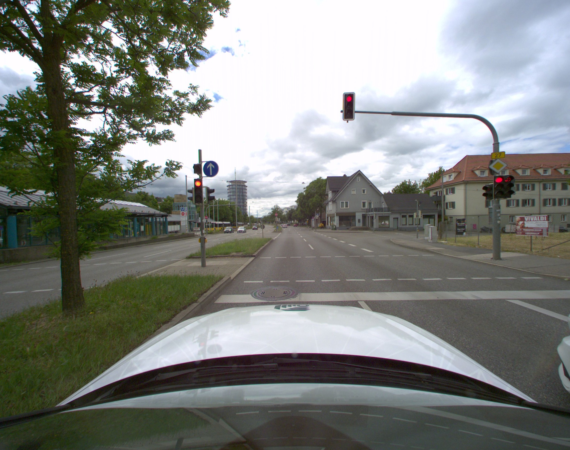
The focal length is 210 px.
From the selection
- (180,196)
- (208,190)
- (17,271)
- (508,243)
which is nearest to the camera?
(208,190)

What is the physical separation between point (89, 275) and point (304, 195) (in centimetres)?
5524

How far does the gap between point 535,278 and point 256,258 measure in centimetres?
900

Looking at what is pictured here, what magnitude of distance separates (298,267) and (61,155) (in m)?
6.20

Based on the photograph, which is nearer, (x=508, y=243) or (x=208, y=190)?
(x=208, y=190)

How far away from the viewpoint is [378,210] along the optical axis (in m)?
39.3

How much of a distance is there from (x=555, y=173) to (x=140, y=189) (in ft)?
212

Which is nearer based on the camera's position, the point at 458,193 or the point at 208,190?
the point at 208,190

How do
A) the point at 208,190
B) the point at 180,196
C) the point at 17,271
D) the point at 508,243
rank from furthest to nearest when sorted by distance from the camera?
the point at 180,196
the point at 508,243
the point at 17,271
the point at 208,190

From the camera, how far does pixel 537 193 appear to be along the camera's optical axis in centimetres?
3946

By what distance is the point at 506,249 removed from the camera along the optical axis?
992 centimetres

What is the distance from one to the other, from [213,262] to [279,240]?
11.0 metres

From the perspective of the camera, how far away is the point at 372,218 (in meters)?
36.8

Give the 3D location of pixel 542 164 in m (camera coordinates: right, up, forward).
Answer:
(47.91, 11.11, 40.34)

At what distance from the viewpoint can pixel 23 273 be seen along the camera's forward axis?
8475mm

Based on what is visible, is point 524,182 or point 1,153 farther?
point 524,182

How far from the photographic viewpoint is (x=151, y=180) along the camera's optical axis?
3.74m

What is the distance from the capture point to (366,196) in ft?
143

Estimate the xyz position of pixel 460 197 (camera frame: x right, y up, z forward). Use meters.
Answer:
(32.62, 4.97, 40.58)

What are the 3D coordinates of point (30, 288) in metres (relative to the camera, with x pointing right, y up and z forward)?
(-7.14, -1.76, 5.89)

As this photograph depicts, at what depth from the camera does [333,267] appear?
7.37 metres

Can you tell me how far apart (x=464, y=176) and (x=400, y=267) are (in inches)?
1776

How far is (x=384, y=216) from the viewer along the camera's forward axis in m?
42.9
